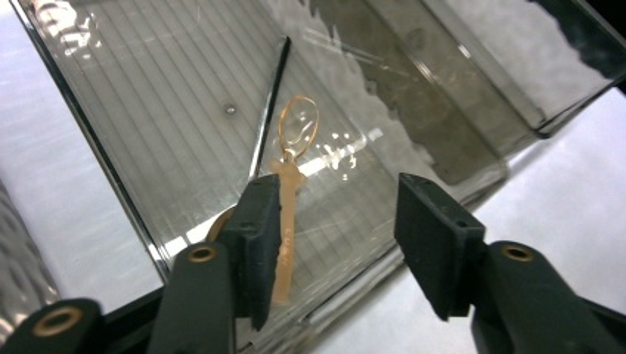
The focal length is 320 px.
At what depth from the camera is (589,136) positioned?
0.307 meters

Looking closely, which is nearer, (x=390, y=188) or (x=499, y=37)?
(x=390, y=188)

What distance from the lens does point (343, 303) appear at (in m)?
0.185

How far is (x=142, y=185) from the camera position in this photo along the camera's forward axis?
7.07 inches

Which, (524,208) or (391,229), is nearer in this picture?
(391,229)

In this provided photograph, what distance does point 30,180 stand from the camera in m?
0.167

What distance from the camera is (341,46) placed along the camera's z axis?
209 millimetres

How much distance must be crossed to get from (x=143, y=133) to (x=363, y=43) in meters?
0.143

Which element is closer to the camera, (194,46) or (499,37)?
(194,46)

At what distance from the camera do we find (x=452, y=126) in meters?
0.169

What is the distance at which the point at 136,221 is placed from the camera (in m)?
0.173

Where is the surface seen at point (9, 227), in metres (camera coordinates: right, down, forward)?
(-0.145, 0.024, 0.152)

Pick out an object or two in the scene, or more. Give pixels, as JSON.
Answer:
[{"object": "light-handled spoon", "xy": [287, 214]}]

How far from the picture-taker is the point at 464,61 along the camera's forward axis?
7.33 inches

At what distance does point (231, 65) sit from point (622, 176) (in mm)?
363

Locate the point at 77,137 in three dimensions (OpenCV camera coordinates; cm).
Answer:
(-13.4, -2.3, 18.2)

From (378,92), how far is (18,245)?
207 mm

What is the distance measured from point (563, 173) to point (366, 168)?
0.623ft
